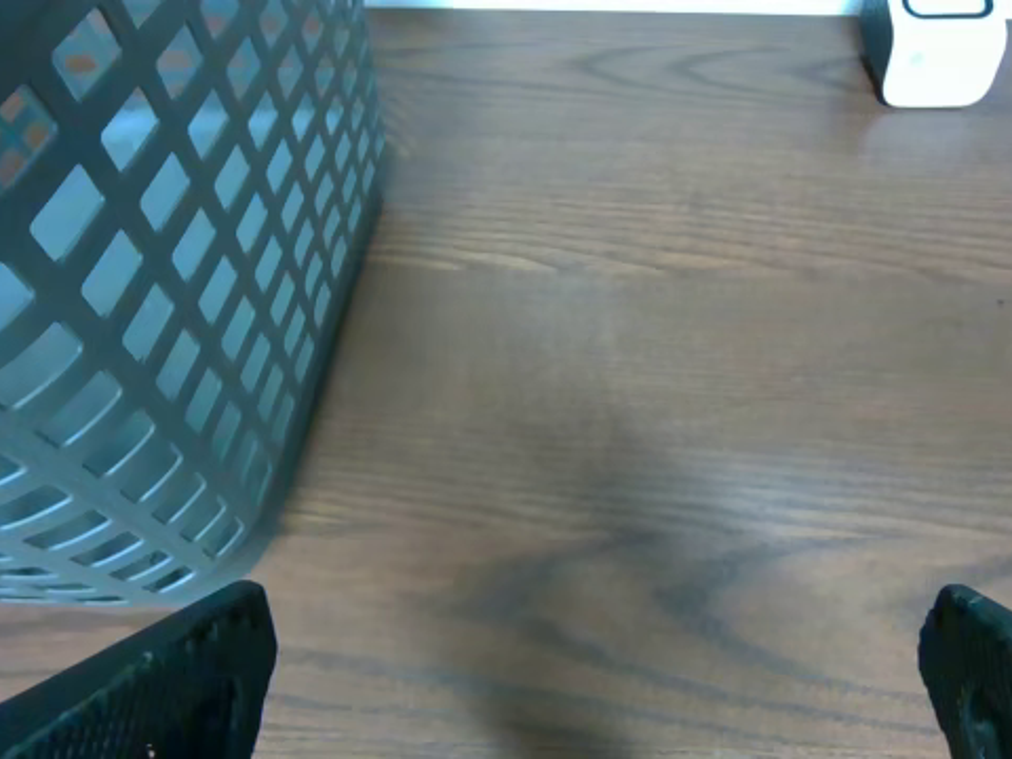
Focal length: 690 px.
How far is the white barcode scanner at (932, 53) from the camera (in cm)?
51.9
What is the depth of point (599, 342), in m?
0.417
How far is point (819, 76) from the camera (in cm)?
58.6
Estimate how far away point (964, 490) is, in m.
0.363
